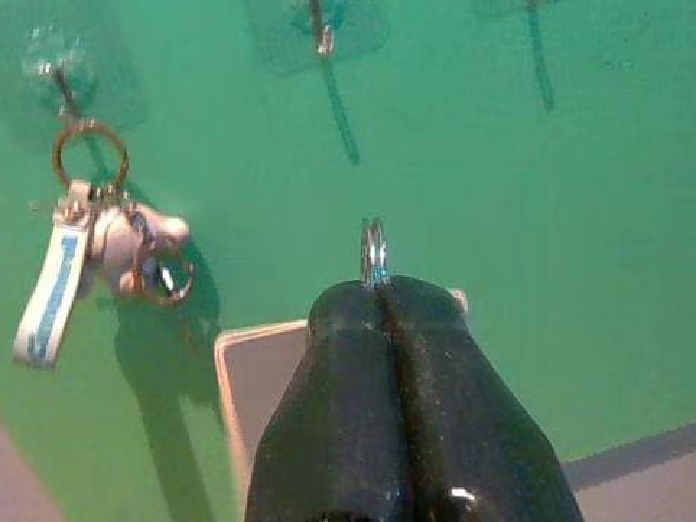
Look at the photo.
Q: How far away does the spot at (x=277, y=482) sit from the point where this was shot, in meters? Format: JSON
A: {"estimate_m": 0.061}
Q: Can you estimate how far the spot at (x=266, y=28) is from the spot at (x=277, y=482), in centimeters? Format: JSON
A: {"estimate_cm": 19.8}
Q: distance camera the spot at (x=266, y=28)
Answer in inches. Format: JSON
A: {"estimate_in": 8.8}
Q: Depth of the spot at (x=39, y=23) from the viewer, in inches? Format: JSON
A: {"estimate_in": 8.1}
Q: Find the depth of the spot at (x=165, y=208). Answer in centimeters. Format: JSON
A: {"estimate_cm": 24.7}
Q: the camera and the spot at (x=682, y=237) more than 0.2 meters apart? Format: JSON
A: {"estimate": true}
